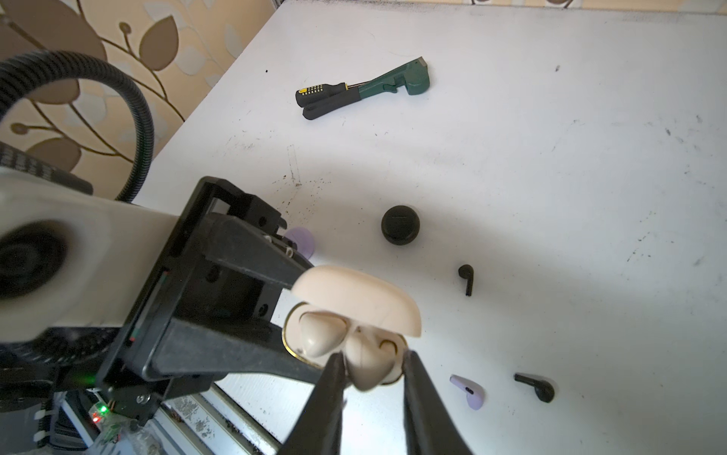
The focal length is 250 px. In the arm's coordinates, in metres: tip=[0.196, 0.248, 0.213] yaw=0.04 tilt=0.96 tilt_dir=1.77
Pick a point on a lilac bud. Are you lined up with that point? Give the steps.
Lilac bud: at (468, 389)
Where the gripper would land, going straight down: (370, 365)
Error right in the image: about 0.053 m
Error up in the image: about -0.023 m
Image right, in the arm's axes = (cos(yaw), sin(yaw)) = (cos(0.04), sin(0.04)) = (0.999, 0.040)
Image up, in the arm's axes = (-sin(yaw), cos(yaw)) = (-0.040, 0.999)
Move = error right * image right + error up * image up = 0.053 * (0.999, 0.040) + (-0.023) * (-0.040, 0.999) = (0.054, -0.021) m
Target = tip + move = (0.196, 0.248) + (0.054, -0.021) = (0.250, 0.227) m
Distance to move = sqrt(0.054^2 + (-0.021)^2) = 0.058 m
Lined up (within 0.02 m)? 0.058 >= 0.02, so no
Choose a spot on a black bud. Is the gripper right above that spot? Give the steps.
Black bud: at (468, 275)
Where the gripper would land, going straight down: (370, 365)
Error right in the image: about 0.070 m
Error up in the image: about 0.080 m
Image right, in the arm's axes = (cos(yaw), sin(yaw)) = (cos(0.04), sin(0.04)) = (0.999, 0.040)
Image up, in the arm's axes = (-sin(yaw), cos(yaw)) = (-0.040, 0.999)
Move = error right * image right + error up * image up = 0.070 * (0.999, 0.040) + 0.080 * (-0.040, 0.999) = (0.067, 0.083) m
Target = tip + move = (0.196, 0.248) + (0.067, 0.083) = (0.263, 0.331) m
Distance to move = sqrt(0.067^2 + 0.083^2) = 0.107 m
Lined up (within 0.02 m)? 0.107 >= 0.02, so no
